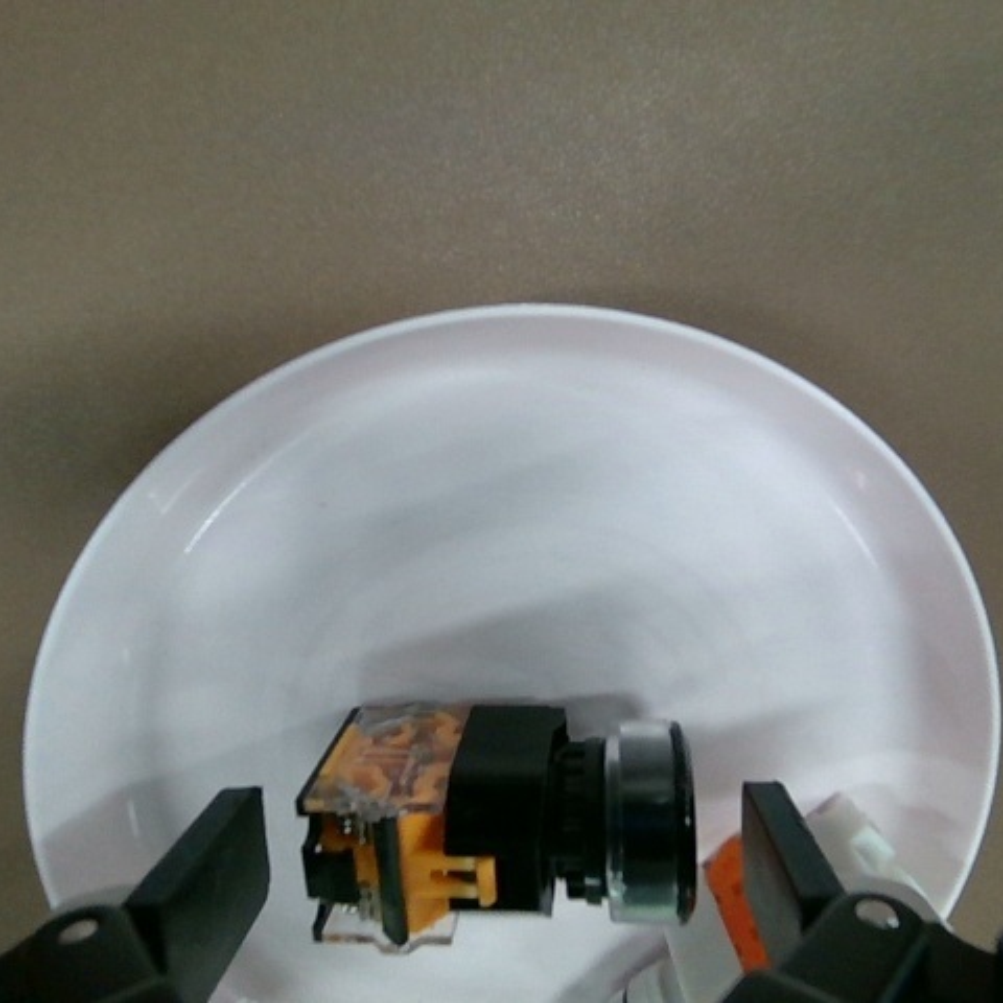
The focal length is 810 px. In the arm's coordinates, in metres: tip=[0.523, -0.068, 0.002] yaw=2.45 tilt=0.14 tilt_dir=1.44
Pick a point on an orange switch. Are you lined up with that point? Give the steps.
Orange switch: pixel (496, 820)
Where the gripper would land: (502, 799)
Offset right in the picture ≈ -0.001 m
Offset up in the picture ≈ 0.011 m, after correcting for the viewing angle (in raw pixels, the point is below the landing spot)
Picture right, in the arm's axes = (cos(yaw), sin(yaw)) = (cos(2.45), sin(2.45)) = (-0.770, 0.638)
Picture up, in the arm's axes = (-sin(yaw), cos(yaw)) = (-0.638, -0.770)
Move = offset right * picture right + offset up * picture up = -0.001 * (-0.770, 0.638) + 0.011 * (-0.638, -0.770) = (-0.006, -0.009) m
Target = tip + move = (0.523, -0.068) + (-0.006, -0.009) = (0.517, -0.077) m
Length of the move = sqrt((-0.006)^2 + (-0.009)^2) = 0.011 m
Lined up (within 0.02 m)? 0.011 < 0.02, so yes
